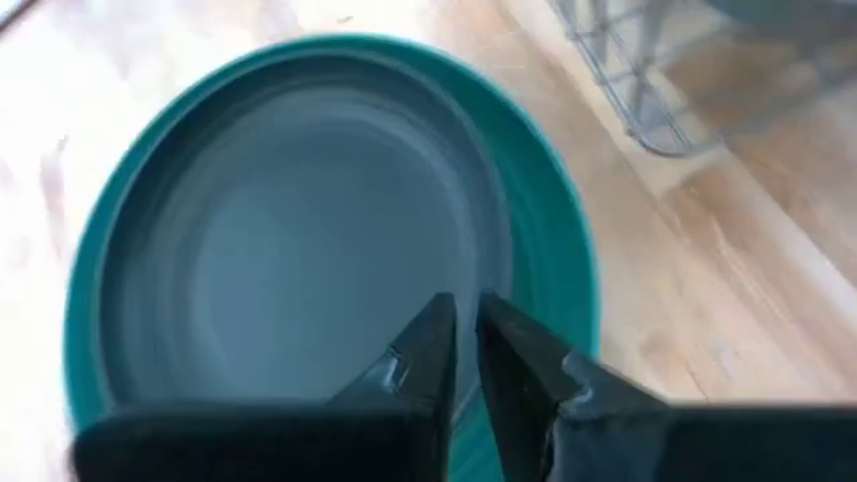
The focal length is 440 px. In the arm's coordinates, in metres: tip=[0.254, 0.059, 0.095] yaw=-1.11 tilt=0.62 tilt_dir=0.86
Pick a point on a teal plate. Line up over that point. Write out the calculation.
Teal plate: at (555, 283)
Where the gripper would land: (508, 326)
Offset right in the picture: about 0.022 m
Offset up in the picture: about 0.018 m
Picture right, in the arm's axes = (cos(yaw), sin(yaw)) = (cos(-1.11), sin(-1.11)) = (0.445, -0.896)
Picture up, in the arm's axes = (-sin(yaw), cos(yaw)) = (0.896, 0.445)
Move = offset right * picture right + offset up * picture up = 0.022 * (0.445, -0.896) + 0.018 * (0.896, 0.445) = (0.026, -0.012) m
Target = tip + move = (0.254, 0.059) + (0.026, -0.012) = (0.280, 0.047) m
Length of the move = sqrt(0.026^2 + (-0.012)^2) = 0.029 m
Lined up before moving (within 0.02 m)? 0.029 >= 0.02, so no
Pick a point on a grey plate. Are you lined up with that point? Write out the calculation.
Grey plate: at (314, 213)
Where the gripper would land: (508, 326)
Offset right in the picture: about -0.086 m
Offset up in the picture: about 0.053 m
Picture right, in the arm's axes = (cos(yaw), sin(yaw)) = (cos(-1.11), sin(-1.11)) = (0.445, -0.896)
Picture up, in the arm's axes = (-sin(yaw), cos(yaw)) = (0.896, 0.445)
Move = offset right * picture right + offset up * picture up = -0.086 * (0.445, -0.896) + 0.053 * (0.896, 0.445) = (0.009, 0.101) m
Target = tip + move = (0.254, 0.059) + (0.009, 0.101) = (0.263, 0.160) m
Length of the move = sqrt(0.009^2 + 0.101^2) = 0.101 m
Lined up (within 0.02 m)? 0.101 >= 0.02, so no
